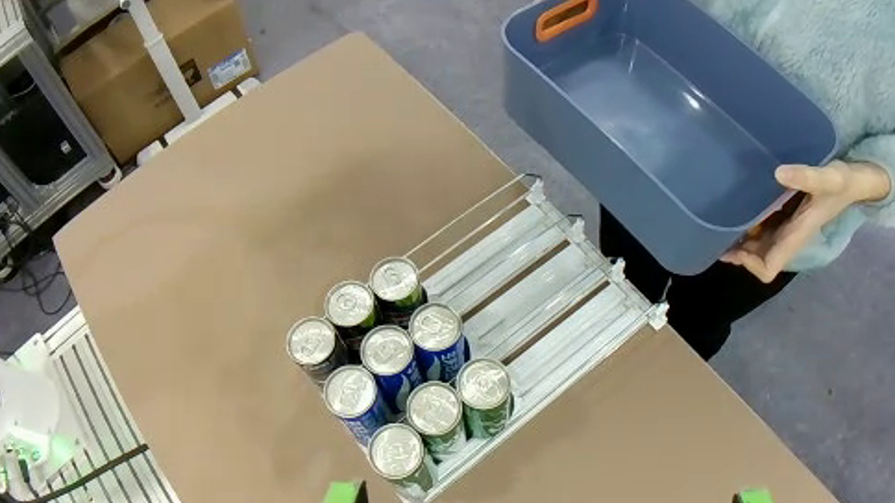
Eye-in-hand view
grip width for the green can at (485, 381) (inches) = 2
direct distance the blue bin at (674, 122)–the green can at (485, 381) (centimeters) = 33
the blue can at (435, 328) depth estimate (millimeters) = 639
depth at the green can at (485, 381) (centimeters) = 62
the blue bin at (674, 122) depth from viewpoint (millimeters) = 666
